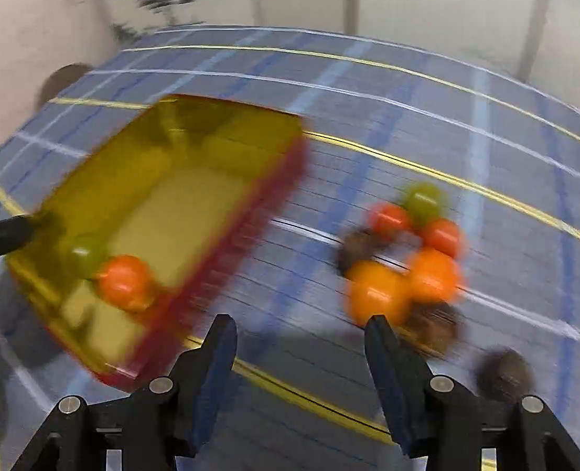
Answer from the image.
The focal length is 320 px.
- Give me the depth of point (344,265). Measure in inches.
- About 8.1 inches
- the camera and point (260,134) less than 5 inches apart? Return a boolean.
- False
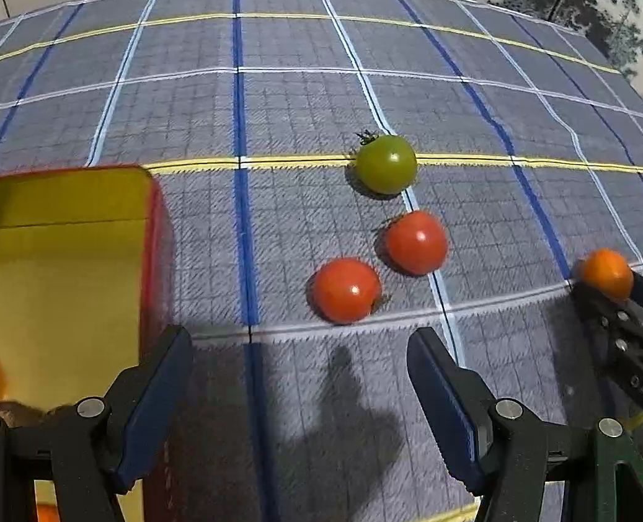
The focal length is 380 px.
- Give me the depth of point (127,191). Measure in inches.
- About 6.8 inches
- the camera and point (96,358) less than 3 inches apart? Return a boolean.
- False
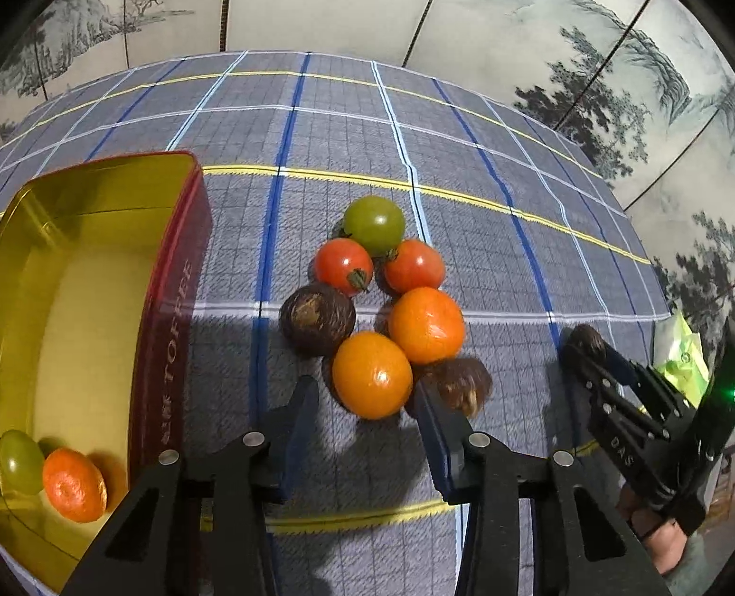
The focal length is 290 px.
- Give me the depth of point (351,313). Measure in inches.
- About 5.2 inches
- the camera and point (568,136) less than 20 inches apart? Return a boolean.
- False
